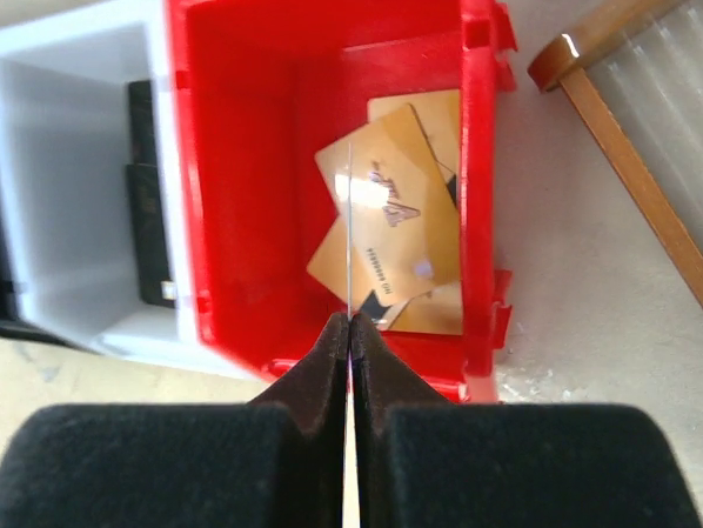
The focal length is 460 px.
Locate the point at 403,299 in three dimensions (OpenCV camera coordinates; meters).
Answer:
(0.026, 0.017, 0.226)

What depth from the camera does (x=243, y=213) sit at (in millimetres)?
205

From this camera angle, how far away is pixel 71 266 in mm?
256

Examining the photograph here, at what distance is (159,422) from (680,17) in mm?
220

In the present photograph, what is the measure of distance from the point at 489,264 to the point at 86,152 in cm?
23.6

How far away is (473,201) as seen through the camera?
0.457 feet

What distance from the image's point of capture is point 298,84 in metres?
0.234

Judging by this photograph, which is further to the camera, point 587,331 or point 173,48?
point 587,331

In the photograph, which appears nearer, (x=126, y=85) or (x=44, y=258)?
(x=44, y=258)

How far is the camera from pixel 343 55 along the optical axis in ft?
0.731

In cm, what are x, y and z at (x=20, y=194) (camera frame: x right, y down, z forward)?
(-16.8, -3.5, 23.3)

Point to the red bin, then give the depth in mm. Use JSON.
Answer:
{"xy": [234, 207], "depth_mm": 200}

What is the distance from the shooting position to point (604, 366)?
0.669 ft

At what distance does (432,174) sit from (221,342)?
0.120 metres

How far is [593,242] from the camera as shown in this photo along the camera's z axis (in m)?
0.196

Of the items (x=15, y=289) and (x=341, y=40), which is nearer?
(x=341, y=40)

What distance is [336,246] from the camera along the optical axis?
0.236 meters

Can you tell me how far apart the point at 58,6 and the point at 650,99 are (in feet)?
1.118
